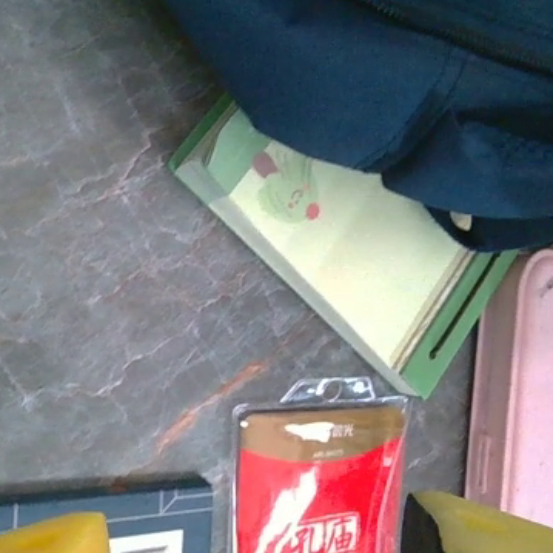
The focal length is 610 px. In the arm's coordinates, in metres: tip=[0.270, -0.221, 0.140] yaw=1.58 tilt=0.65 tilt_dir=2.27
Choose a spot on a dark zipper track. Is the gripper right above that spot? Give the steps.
Dark zipper track: pixel (472, 39)
Going straight down, the gripper lands at: (68, 389)
Gap right in the image: about 0.087 m
Gap up in the image: about 0.099 m
Image right, in the arm's axes = (cos(yaw), sin(yaw)) = (cos(1.58), sin(1.58)) = (-0.009, 1.000)
Image up, in the arm's axes = (-sin(yaw), cos(yaw)) = (-1.000, -0.009)
Move = gap right * image right + gap up * image up = 0.087 * (-0.009, 1.000) + 0.099 * (-1.000, -0.009) = (-0.100, 0.086) m
Goal = tip + move = (0.270, -0.221) + (-0.100, 0.086) = (0.170, -0.135) m
Distance to move = sqrt((-0.100)^2 + 0.086^2) = 0.132 m
Lined up (within 0.02 m)? 0.132 >= 0.02, so no
